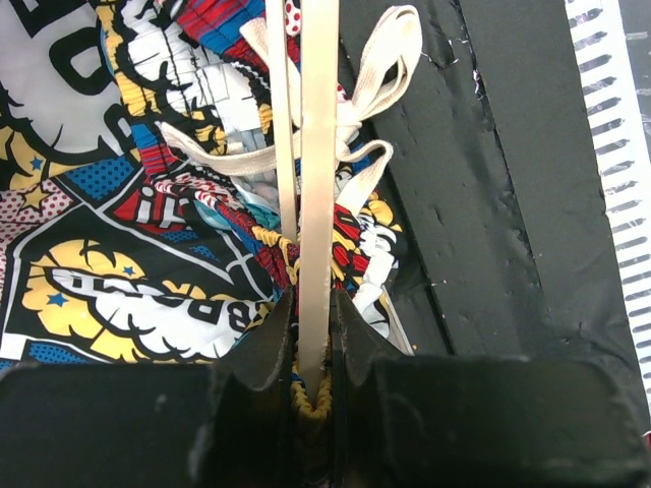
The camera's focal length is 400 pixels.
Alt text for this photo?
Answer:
Gripper over colourful comic-print fabric
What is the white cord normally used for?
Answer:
Tying or cinching fabric
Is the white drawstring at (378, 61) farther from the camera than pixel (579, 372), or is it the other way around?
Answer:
white drawstring at (378, 61)
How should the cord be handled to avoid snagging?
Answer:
Keep its loops clear of the gripper's fingers while lifting the fabric.
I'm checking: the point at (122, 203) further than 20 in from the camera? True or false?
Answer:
False.
